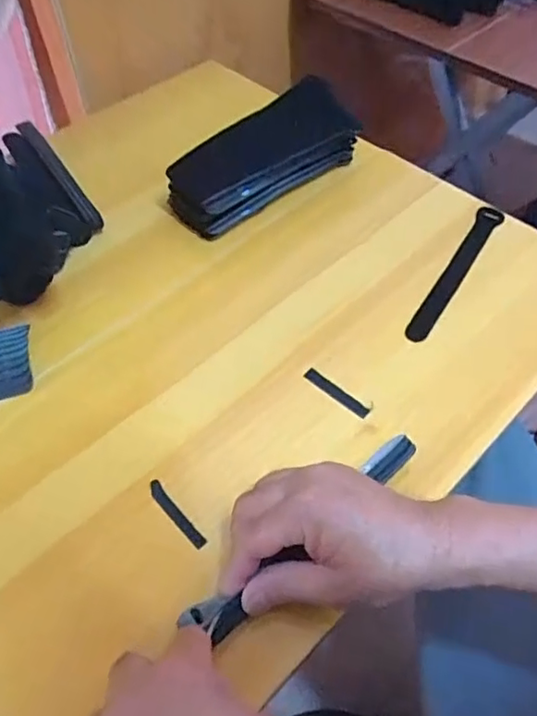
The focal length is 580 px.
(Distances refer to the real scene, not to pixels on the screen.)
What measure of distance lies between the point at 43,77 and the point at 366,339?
0.545 metres

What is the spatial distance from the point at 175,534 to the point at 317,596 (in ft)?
0.377

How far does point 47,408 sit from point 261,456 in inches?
6.94

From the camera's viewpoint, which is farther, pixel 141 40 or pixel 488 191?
pixel 488 191

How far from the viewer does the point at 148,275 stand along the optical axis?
22.24 inches

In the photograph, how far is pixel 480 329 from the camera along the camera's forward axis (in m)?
0.507

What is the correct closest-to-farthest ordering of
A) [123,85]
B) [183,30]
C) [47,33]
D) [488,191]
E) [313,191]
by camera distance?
[313,191], [47,33], [183,30], [123,85], [488,191]

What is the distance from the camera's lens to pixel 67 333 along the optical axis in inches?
20.00

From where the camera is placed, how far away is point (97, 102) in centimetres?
124.9

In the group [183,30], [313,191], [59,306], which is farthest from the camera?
[183,30]

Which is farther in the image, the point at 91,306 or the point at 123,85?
the point at 123,85

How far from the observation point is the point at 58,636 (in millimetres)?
366

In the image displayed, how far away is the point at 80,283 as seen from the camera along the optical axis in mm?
547

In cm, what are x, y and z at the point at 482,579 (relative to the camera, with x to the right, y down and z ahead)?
(11.8, 12.3, 32.2)

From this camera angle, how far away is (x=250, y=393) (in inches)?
18.13

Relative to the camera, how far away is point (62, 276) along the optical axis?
21.45 inches

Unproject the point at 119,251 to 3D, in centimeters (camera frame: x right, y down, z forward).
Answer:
(-14.6, -10.5, 57.8)

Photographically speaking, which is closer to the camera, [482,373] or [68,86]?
[482,373]

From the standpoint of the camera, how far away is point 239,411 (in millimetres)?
453

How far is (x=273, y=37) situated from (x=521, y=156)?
64.5cm

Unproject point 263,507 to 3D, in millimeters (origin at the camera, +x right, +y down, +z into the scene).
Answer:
(-3, 90, 354)

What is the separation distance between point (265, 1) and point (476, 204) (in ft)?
2.600

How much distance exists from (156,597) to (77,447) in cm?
14.0
